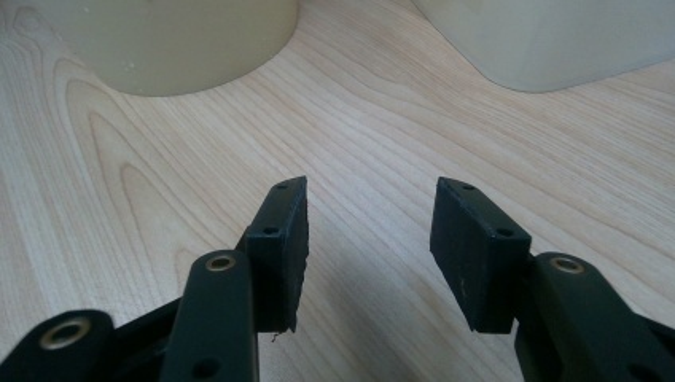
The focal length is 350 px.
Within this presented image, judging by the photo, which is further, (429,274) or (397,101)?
(397,101)

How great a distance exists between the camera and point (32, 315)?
122 mm

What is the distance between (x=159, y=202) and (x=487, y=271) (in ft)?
0.43

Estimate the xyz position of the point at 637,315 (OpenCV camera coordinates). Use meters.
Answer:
(0.048, 0.020, 0.055)

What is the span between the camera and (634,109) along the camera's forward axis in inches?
6.18

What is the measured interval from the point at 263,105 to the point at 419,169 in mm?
86

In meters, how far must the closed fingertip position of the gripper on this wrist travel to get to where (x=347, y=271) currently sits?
0.03

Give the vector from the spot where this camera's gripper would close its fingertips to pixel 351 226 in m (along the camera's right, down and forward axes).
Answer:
(-0.003, 0.007, 0.021)

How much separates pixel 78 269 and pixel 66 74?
14.3 cm

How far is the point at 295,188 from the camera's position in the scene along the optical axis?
93 mm

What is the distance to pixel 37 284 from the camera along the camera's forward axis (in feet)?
0.42

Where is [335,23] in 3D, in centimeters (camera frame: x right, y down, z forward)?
(-0.1, -10.6, 21.8)

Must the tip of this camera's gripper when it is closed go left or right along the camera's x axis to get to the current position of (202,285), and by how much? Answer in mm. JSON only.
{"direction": "left", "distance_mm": 33}

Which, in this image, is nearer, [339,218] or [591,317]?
[591,317]

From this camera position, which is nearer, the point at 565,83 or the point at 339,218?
the point at 339,218

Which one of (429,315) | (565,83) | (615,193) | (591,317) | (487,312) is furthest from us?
(565,83)

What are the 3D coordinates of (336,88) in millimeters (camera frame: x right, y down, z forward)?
(0, -54, 181)

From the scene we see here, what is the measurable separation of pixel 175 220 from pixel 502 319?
12.2cm

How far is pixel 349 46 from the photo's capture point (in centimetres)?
20.1

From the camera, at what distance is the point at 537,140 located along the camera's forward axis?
0.494 feet

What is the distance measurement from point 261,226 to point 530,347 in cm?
5.8

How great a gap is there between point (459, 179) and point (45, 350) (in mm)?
133

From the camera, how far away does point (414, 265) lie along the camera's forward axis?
122mm

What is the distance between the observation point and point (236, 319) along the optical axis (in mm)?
54

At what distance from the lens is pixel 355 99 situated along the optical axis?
0.574ft

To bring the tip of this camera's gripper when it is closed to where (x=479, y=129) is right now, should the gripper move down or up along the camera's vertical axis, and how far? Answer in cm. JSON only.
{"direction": "up", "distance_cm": 3.4}

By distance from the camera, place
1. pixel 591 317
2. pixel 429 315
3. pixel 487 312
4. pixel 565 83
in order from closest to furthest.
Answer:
pixel 591 317
pixel 487 312
pixel 429 315
pixel 565 83
